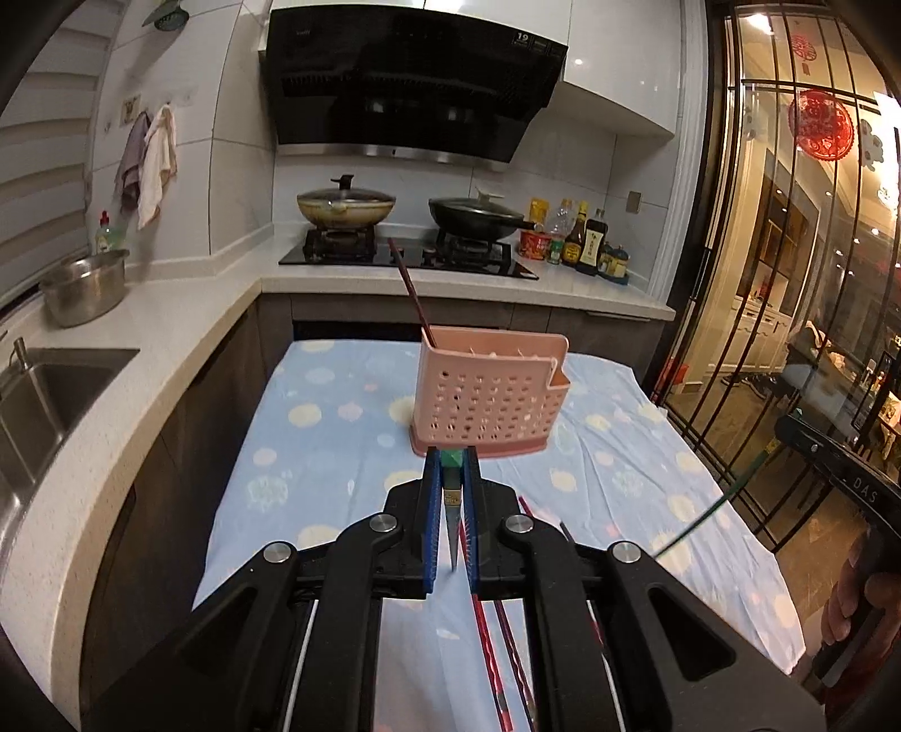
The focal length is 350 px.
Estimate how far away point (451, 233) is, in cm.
107.9
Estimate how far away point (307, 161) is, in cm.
107.5
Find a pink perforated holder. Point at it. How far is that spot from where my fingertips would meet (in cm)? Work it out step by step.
Where the fingertips would meet: at (450, 456), depth ≈ 13.1 cm
Pink perforated holder: at (490, 406), depth ≈ 38.6 cm
Forward = object depth - fingertip depth = 38.6 - 13.1 = 25.5 cm
Right of the fingertips ≈ 4.4 cm
Down from the fingertips ≈ 1.1 cm
Straight-line distance = √(forward² + right² + down²) = √(25.5² + 4.4² + 1.1²) = 25.9 cm
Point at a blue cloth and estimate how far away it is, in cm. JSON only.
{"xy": [338, 451], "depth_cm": 39.1}
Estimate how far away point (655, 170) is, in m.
1.037
